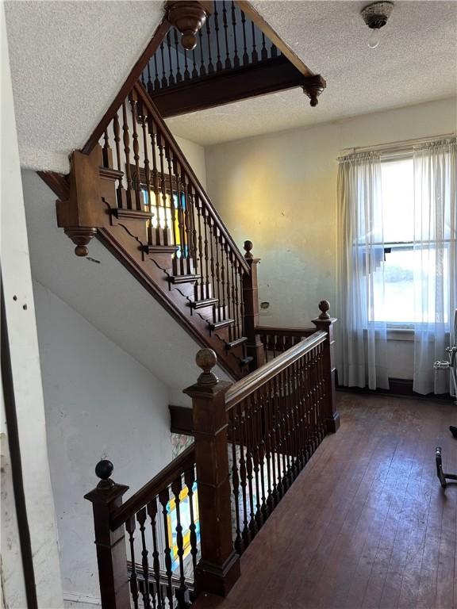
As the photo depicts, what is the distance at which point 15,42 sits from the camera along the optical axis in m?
1.52

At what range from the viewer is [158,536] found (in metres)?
4.88

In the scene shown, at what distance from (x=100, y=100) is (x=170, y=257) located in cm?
122

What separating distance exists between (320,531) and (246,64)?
341 cm

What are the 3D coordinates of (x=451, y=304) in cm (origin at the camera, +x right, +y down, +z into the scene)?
(216, 0, 418)

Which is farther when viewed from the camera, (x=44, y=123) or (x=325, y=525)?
(x=325, y=525)

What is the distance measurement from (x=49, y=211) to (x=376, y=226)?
10.8ft

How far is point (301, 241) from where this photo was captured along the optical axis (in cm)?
490

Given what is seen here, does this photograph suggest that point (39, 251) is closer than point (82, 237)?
No

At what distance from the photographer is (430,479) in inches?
113

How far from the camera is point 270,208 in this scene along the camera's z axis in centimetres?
504

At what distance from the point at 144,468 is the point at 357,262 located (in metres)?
3.06

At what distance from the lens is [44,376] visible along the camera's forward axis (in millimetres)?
3410

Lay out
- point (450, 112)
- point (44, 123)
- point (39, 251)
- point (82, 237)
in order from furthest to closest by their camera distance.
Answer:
point (450, 112), point (39, 251), point (82, 237), point (44, 123)

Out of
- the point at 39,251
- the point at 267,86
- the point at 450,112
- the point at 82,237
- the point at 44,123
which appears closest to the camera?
the point at 44,123

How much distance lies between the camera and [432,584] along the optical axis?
197cm

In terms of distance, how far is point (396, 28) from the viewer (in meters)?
2.72

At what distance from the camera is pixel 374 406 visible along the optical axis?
14.1 ft

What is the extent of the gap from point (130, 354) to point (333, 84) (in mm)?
3000

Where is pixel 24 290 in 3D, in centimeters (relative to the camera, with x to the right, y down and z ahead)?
(-27, -2, 58)

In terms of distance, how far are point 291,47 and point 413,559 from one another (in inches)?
124

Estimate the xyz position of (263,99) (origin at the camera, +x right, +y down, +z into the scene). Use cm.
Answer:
(31, -183, 384)
